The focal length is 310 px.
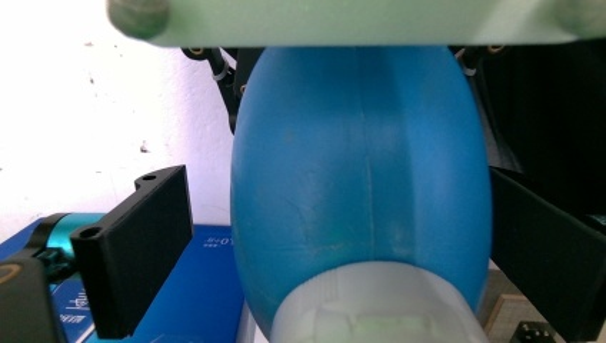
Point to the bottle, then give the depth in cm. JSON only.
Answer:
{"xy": [358, 177], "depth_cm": 5.2}

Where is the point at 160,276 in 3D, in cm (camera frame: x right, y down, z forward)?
(-3.9, 2.9, 8.5)

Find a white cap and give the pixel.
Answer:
[372,312]

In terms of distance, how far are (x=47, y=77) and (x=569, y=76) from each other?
0.482 m

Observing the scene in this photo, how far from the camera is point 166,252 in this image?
8.7 centimetres

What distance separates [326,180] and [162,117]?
27.7 centimetres

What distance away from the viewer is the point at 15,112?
294 millimetres

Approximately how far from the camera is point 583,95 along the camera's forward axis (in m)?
0.284

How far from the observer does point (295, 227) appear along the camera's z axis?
67 mm

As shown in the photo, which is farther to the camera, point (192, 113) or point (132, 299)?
point (192, 113)

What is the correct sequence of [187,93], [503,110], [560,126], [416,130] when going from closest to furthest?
[416,130]
[187,93]
[560,126]
[503,110]

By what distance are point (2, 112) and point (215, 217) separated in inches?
8.81

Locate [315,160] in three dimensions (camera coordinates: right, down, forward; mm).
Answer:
(2, -2, 66)

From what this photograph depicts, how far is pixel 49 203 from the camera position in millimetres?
335

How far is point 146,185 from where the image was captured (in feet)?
0.281

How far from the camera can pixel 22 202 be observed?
13.17 inches

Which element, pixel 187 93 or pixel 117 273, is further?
pixel 187 93

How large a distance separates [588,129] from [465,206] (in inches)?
13.23

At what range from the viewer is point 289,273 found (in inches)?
2.65
